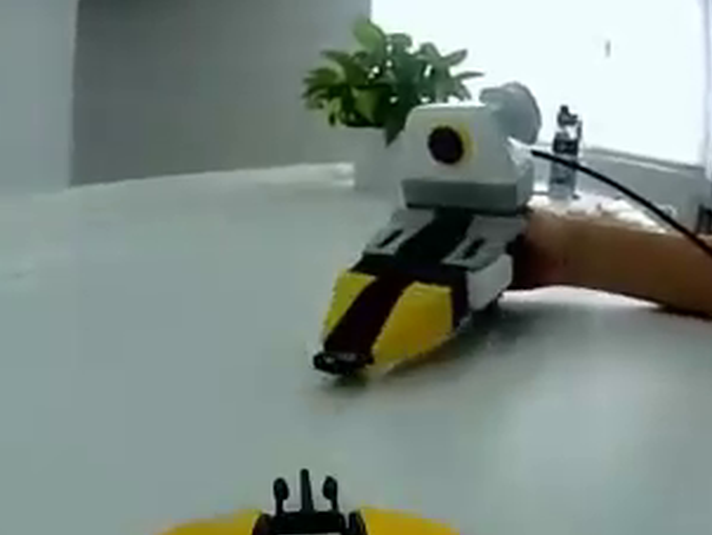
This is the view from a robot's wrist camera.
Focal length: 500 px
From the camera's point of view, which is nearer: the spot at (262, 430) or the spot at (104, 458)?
the spot at (104, 458)
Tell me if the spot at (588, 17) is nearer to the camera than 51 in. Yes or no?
no
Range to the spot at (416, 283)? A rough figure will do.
approximately 10 in
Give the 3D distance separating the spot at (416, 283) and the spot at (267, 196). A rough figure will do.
approximately 25 in
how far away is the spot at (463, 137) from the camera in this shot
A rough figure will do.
approximately 11 in
